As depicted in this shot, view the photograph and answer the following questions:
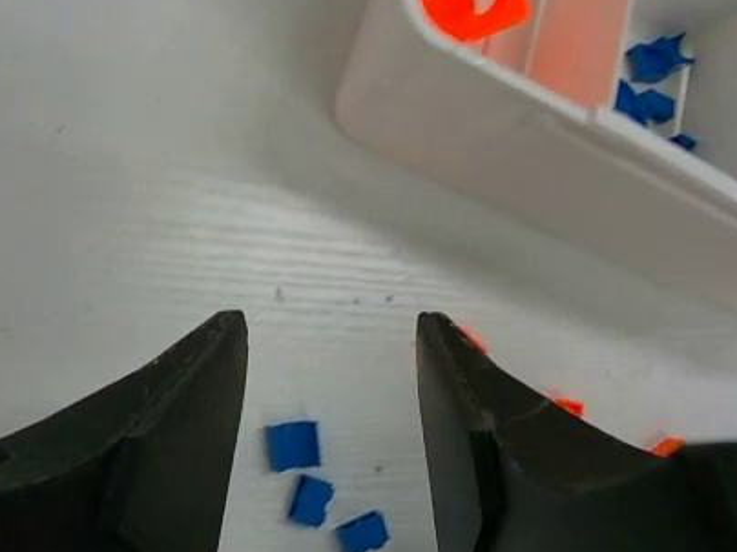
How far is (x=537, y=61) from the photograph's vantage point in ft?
0.99

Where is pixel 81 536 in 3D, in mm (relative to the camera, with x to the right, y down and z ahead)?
(-25, 23, 63)

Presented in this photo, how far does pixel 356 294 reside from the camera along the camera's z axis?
0.27 metres

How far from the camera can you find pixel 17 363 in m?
0.22

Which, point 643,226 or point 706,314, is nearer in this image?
point 643,226

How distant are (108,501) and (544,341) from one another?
25.0 cm

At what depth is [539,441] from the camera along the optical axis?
0.08 m

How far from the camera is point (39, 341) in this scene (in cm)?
22.4

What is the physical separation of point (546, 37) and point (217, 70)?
0.14 metres

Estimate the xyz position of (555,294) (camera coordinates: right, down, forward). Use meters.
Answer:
(0.080, 0.008, 0.305)

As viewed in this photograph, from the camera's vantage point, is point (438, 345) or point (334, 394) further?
point (334, 394)

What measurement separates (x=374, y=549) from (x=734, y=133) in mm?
225

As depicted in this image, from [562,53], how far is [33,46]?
197 mm

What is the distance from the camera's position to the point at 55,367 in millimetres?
225

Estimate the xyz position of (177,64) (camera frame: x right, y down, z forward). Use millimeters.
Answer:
(-69, -76, 254)

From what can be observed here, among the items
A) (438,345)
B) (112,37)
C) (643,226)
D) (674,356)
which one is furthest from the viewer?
(674,356)

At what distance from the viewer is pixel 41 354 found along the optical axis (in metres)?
0.22

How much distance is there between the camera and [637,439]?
0.31 metres

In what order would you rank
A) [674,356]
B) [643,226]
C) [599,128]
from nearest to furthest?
[599,128] → [643,226] → [674,356]

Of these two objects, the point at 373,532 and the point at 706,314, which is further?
the point at 706,314

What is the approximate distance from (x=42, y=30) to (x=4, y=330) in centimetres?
10.2

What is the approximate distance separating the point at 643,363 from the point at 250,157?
0.19 metres

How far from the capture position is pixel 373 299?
0.891 ft
